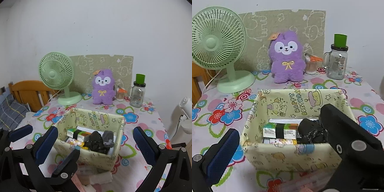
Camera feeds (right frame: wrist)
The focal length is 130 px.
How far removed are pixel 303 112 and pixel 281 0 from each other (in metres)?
0.468

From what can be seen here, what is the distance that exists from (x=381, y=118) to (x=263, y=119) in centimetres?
34.0

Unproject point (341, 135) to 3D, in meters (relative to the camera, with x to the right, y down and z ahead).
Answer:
(0.029, 0.022, 0.066)

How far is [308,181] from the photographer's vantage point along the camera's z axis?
0.197m

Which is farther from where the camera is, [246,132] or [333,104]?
[333,104]

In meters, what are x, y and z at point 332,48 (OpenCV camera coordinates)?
(0.172, -0.185, 0.477)

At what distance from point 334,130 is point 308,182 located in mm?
180

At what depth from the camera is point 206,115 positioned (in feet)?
1.246

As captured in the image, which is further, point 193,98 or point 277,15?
point 193,98

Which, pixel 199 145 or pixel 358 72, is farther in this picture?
pixel 358 72

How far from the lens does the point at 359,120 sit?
336 mm

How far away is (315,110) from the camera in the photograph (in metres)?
0.320

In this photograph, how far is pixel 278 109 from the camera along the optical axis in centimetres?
32.8

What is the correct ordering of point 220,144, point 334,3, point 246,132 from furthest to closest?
point 334,3 > point 246,132 > point 220,144

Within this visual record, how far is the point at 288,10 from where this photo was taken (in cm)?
48.9

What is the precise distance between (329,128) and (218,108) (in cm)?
42.3

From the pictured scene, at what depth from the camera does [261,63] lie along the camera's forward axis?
0.620 m

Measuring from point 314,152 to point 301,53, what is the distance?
0.427m

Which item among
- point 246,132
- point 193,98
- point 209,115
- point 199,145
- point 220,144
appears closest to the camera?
point 220,144

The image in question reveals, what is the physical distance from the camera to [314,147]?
0.177m

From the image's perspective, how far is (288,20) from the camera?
1.687ft

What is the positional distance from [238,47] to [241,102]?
182 millimetres

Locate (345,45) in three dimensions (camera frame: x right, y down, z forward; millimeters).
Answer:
(222, -196, 458)
